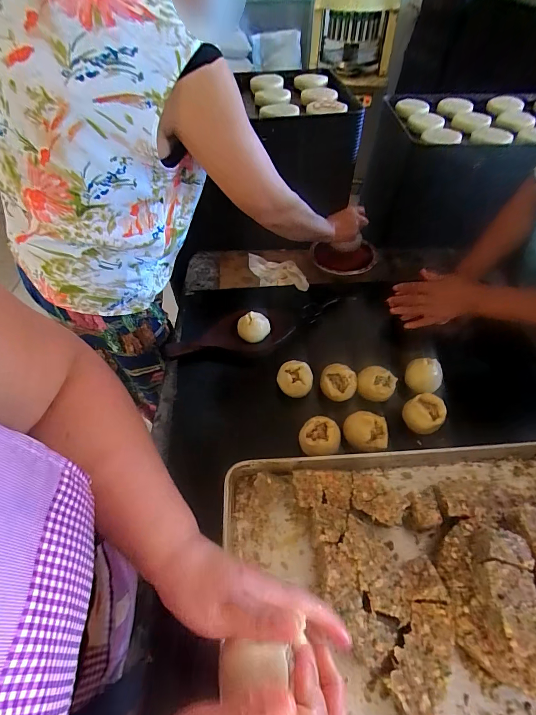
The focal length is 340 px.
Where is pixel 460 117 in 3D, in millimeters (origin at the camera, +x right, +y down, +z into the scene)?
(583, -727, 1043)

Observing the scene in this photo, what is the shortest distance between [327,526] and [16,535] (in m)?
0.436

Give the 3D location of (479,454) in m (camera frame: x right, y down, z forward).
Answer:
(0.386, 0.178, 0.627)

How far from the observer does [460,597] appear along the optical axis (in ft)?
1.546

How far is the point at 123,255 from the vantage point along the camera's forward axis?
66.3 centimetres

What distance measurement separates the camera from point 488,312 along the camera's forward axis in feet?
2.275

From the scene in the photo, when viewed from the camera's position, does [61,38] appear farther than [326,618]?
Yes

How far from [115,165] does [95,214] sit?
93mm

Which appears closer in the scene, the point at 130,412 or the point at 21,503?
the point at 21,503

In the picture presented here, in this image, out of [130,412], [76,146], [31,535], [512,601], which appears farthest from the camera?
[76,146]

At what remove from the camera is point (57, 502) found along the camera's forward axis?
22.0 cm

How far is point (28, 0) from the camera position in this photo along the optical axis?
44.0cm

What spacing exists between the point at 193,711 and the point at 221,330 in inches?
26.95

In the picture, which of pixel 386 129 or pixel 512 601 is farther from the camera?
pixel 386 129

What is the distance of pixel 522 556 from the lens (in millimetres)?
456

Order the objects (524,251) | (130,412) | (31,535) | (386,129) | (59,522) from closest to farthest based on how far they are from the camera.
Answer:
1. (31,535)
2. (59,522)
3. (130,412)
4. (524,251)
5. (386,129)

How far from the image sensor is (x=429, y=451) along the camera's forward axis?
0.606 meters

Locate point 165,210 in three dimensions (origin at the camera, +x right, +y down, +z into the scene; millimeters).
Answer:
(-201, -289, 674)

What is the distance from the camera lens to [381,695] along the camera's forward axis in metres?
0.449

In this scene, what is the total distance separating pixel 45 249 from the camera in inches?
24.45

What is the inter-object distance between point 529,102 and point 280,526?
4.924ft

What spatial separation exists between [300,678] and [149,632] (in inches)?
14.34

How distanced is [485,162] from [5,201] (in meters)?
1.167
